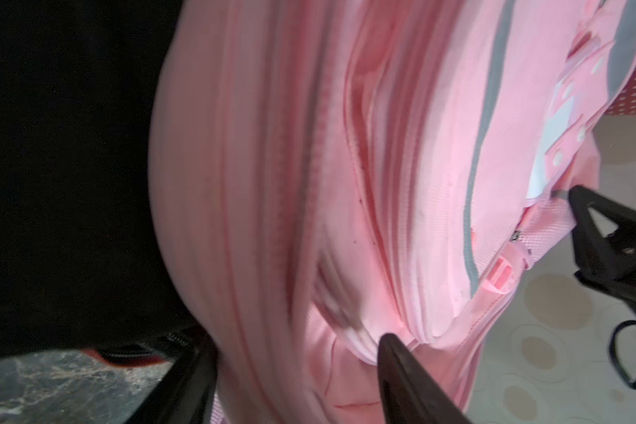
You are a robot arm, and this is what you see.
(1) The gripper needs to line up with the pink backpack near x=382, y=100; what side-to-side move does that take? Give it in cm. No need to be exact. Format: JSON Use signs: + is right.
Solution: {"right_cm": 2}
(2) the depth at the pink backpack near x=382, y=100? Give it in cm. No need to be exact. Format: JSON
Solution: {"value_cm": 7}
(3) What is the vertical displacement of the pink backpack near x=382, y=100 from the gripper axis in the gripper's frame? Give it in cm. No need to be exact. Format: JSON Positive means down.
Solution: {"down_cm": -8}
